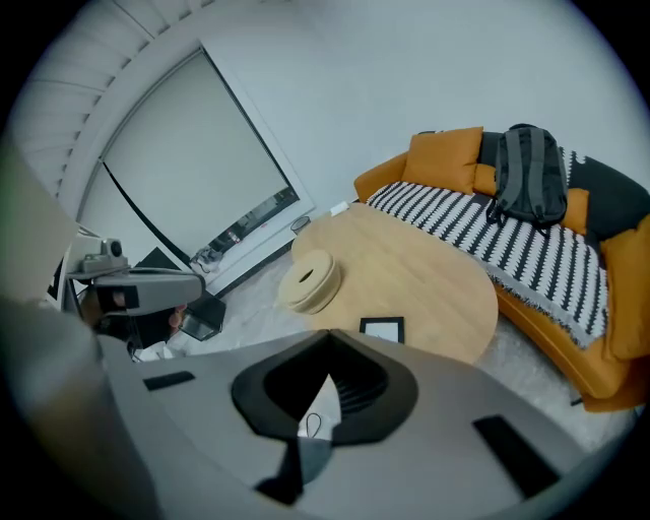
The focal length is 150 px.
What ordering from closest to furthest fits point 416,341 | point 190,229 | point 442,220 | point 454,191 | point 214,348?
point 416,341 < point 442,220 < point 454,191 < point 214,348 < point 190,229

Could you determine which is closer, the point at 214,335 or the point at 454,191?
the point at 454,191

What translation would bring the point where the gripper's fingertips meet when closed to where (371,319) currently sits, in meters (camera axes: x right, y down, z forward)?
(0.121, 0.113, 0.274)

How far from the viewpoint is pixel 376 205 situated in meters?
0.971

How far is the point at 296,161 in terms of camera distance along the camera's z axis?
142.1 centimetres

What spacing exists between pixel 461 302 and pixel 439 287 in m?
0.070

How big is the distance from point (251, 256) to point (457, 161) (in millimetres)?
2036

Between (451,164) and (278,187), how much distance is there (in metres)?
1.616

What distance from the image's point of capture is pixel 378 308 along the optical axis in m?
0.405

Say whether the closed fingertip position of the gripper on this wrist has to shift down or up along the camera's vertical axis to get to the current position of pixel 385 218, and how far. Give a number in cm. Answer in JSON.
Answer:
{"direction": "up", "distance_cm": 22.8}

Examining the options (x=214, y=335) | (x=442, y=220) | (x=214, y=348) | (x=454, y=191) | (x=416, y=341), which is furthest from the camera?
(x=214, y=335)

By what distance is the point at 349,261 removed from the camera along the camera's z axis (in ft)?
1.931

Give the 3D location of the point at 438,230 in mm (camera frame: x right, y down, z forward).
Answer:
(482, -117, 582)

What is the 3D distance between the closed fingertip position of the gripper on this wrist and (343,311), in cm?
36.4

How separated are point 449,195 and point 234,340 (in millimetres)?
2011

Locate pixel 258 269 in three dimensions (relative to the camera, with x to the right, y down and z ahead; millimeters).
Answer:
(-889, 166, 1856)

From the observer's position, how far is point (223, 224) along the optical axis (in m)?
1.650

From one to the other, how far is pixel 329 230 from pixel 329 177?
3.300 ft

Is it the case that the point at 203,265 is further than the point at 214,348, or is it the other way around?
the point at 203,265

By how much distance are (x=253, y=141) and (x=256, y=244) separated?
45.02 inches

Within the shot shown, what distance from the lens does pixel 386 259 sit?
20.07 inches

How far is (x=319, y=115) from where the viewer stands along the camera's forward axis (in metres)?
1.159

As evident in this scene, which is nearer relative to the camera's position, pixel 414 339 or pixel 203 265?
pixel 414 339

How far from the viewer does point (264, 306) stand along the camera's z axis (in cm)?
140.9

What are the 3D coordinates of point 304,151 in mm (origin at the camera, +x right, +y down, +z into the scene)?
(-241, -1062, 1366)

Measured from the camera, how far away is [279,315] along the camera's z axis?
1.251 metres

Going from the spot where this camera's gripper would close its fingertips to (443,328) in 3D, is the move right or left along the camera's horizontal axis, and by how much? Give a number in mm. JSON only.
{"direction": "right", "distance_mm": 273}
